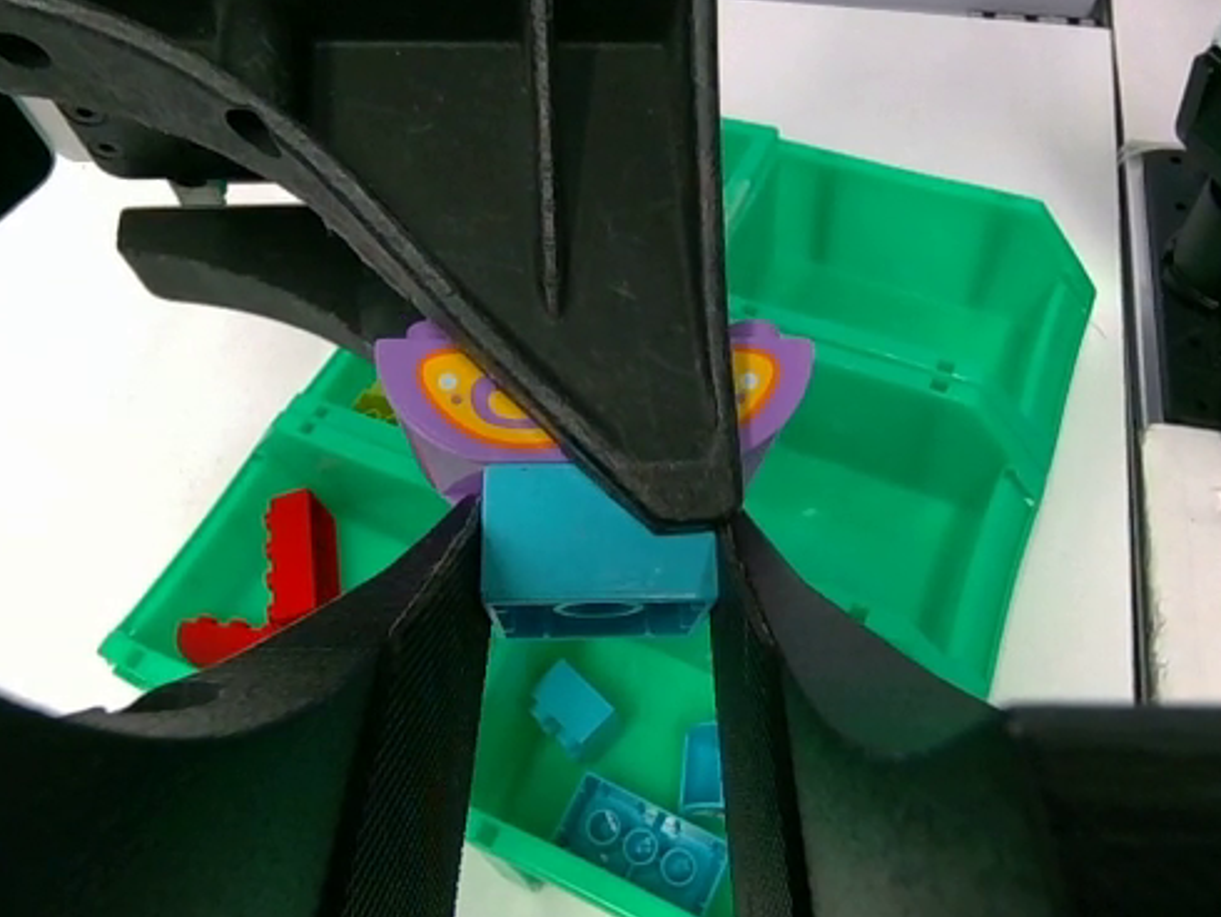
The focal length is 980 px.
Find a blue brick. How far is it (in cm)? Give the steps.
Pixel: (571, 711)
Opposite edges: (552, 735), (596, 691)
Span in the image = √((596 − 552)² + (735 − 691)²) = 62 px
True span ≈ 2.6 cm
Depth = focal length × true span ÷ span in the image = 980 × 2.6 ÷ 62 = 41.1 cm
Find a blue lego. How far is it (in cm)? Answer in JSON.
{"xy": [571, 566], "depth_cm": 13.0}
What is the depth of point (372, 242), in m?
0.130
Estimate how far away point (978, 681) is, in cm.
37.5
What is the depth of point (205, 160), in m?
0.174
